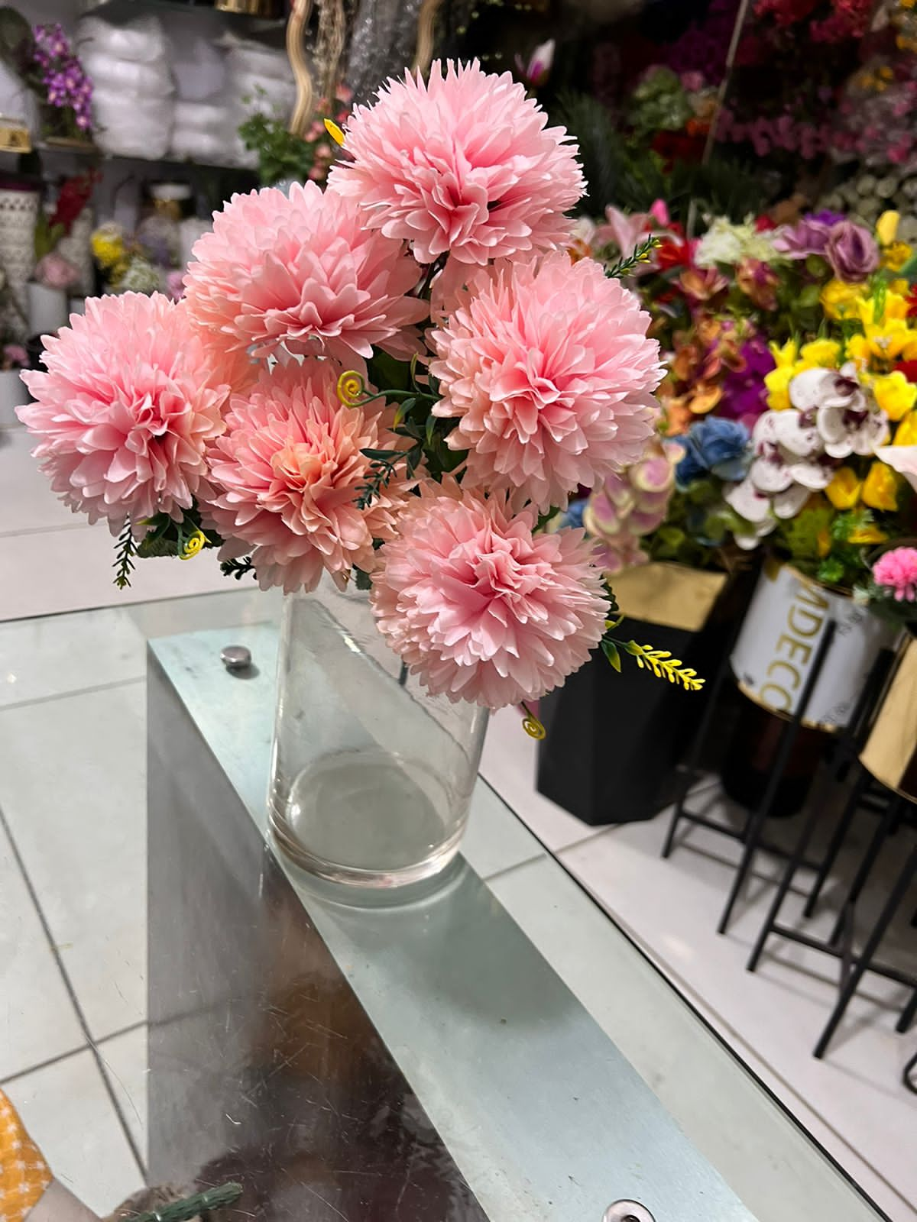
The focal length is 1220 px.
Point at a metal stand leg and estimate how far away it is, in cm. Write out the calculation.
Pixel: (776, 776)
Edges: (719, 932), (831, 620)
Size in pixels = √((831 − 719)² + (932 − 620)²) = 331 px
Physical size ≈ 30.9 cm
Depth = focal length × physical size / size in pixels = 1220 × 30.9 / 331 = 113.9 cm
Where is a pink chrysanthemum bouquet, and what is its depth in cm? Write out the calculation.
Pixel: (382, 390)
Edges: (34, 429), (656, 360)
Size in pixels = √((656 − 34)² + (429 − 360)²) = 626 px
Physical size ≈ 27.0 cm
Depth = focal length × physical size / size in pixels = 1220 × 27.0 / 626 = 52.6 cm
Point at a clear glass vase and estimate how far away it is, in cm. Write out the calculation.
Pixel: (364, 751)
Edges: (317, 590), (403, 884)
Size in pixels = √((403 − 317)² + (884 − 590)²) = 306 px
Physical size ≈ 16.9 cm
Depth = focal length × physical size / size in pixels = 1220 × 16.9 / 306 = 67.4 cm
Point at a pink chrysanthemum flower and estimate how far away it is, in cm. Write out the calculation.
Pixel: (548, 379)
Edges: (541, 509), (553, 254)
Size in pixels = √((553 − 541)² + (509 − 254)²) = 255 px
Physical size ≈ 10.7 cm
Depth = focal length × physical size / size in pixels = 1220 × 10.7 / 255 = 51.2 cm
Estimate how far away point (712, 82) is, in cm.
160.7
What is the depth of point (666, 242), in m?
1.21
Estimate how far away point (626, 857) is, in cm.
129.3
